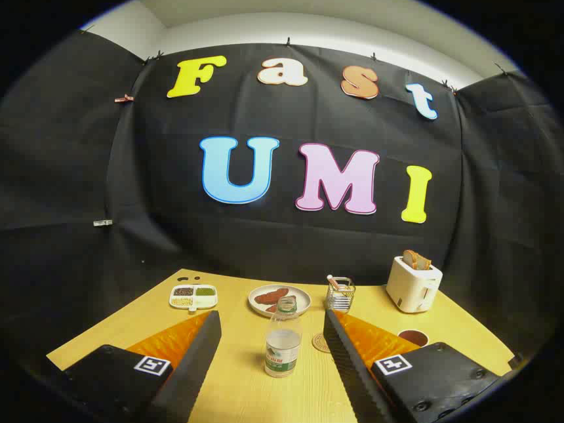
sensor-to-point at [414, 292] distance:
50.9 centimeters
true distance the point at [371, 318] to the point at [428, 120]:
109.9 centimeters
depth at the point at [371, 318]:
51.2 centimeters
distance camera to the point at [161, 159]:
79.9 centimeters
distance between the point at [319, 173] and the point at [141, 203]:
77.6 centimeters
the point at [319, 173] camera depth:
80.3 centimeters
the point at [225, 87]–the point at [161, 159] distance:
46.4 centimeters
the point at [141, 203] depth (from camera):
80.9 centimeters
